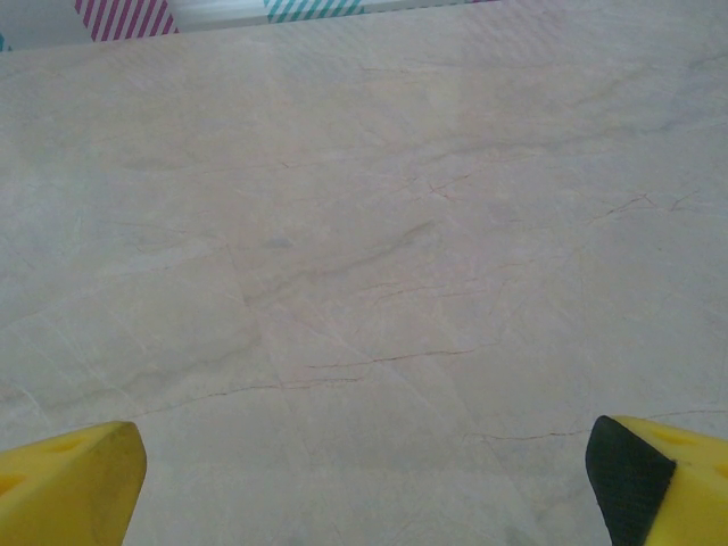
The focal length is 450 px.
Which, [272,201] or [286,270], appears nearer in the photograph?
[286,270]

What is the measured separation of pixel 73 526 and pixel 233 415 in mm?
95

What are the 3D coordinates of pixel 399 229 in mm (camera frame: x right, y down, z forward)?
(20, -22, 216)

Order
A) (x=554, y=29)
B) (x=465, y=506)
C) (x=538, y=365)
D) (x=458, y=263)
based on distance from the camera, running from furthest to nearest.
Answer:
(x=554, y=29) > (x=458, y=263) > (x=538, y=365) > (x=465, y=506)

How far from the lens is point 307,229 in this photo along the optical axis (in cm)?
22.3

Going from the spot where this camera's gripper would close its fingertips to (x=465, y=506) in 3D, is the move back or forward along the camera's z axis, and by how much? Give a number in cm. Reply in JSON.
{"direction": "forward", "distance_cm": 4.7}

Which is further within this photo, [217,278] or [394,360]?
[217,278]

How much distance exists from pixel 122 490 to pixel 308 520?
7.3 cm

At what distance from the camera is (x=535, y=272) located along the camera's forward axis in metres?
0.19

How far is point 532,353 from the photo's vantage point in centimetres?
16.9

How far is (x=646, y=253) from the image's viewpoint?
0.626ft

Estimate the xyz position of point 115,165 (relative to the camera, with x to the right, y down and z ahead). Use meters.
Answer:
(-0.153, -0.068, 0.278)

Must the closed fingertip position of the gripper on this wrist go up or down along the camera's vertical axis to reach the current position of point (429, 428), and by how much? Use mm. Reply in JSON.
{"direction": "down", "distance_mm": 19}

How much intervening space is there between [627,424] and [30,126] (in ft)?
1.31

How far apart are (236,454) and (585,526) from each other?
11.5 cm

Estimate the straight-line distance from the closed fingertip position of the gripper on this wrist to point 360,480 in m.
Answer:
0.07

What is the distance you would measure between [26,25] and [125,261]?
0.35m

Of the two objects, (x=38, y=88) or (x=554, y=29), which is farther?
(x=38, y=88)

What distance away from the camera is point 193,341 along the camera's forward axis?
0.19 metres

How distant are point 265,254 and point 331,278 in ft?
0.12

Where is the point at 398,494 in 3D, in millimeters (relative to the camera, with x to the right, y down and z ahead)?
(13, 71, 144)

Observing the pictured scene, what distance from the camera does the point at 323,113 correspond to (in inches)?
11.26

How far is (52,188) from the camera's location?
0.891ft

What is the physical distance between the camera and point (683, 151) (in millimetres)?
226

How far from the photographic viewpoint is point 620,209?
0.679ft

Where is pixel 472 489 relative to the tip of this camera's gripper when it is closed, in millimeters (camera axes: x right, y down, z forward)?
(35, 34, 50)

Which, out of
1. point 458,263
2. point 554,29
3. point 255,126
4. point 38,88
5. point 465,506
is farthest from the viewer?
point 38,88
